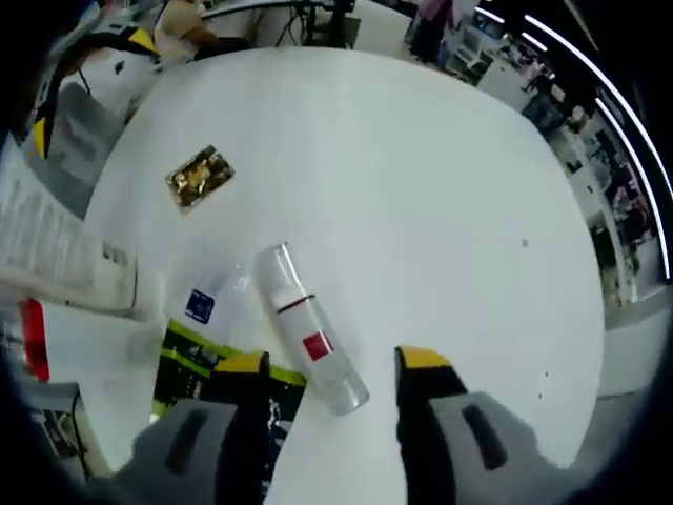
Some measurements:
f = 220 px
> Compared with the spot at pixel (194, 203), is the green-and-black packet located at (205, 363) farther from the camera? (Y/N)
N
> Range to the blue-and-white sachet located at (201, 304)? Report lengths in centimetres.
Around 14 cm.
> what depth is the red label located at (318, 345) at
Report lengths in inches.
I'd say 5 in.
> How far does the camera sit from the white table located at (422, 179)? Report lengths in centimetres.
Maybe 22 cm.
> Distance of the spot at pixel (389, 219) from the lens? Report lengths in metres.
It's about 0.20 m away.
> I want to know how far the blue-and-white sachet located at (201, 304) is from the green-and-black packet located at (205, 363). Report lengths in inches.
About 2 in.
